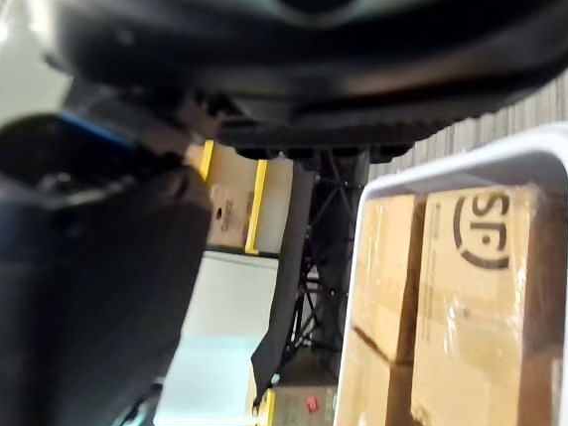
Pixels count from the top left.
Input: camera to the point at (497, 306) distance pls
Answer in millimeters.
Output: Close to 236 millimeters.
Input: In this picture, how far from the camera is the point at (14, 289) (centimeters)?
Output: It's roughly 4.9 centimeters from the lens.
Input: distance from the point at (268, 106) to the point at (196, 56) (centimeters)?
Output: They're about 1.6 centimeters apart.
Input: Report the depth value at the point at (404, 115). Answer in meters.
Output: 0.062 meters, roughly.
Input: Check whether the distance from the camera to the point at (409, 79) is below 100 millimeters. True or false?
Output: true
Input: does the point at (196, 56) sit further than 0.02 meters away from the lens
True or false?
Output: true
